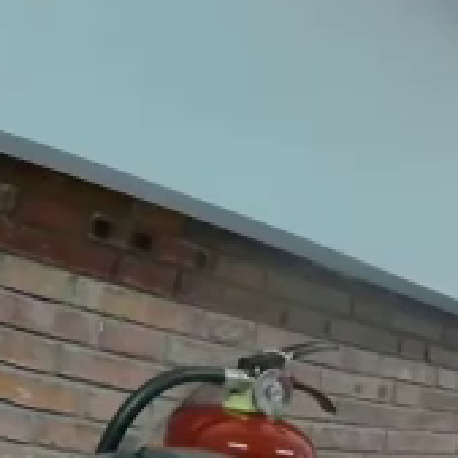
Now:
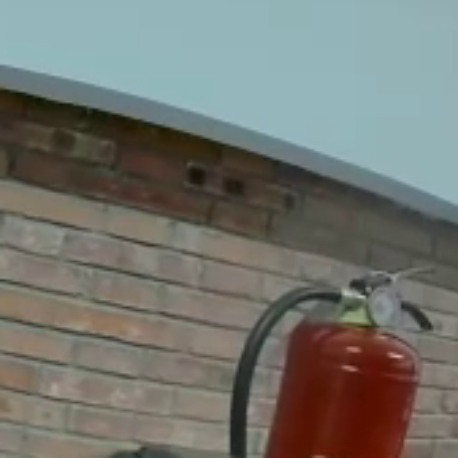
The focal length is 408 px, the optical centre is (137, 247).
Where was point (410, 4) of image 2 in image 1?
[336, 61]
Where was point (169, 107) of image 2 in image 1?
[69, 154]
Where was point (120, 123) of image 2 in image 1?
[24, 168]
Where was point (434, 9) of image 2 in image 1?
[361, 68]
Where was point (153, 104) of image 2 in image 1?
[52, 150]
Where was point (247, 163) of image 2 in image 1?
[157, 218]
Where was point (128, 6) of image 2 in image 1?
[36, 46]
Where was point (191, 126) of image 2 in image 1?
[94, 176]
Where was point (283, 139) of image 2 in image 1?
[190, 195]
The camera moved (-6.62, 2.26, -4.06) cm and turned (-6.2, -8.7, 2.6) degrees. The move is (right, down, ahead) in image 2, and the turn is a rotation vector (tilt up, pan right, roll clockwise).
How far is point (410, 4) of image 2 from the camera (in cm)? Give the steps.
Same point in image 1: (336, 61)
Lens distortion: too large to triangulate
Estimated depth ≈ 66.9 cm
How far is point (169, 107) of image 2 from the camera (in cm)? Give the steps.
Same point in image 1: (69, 154)
Lens distortion: too large to triangulate
Estimated depth ≈ 59.8 cm
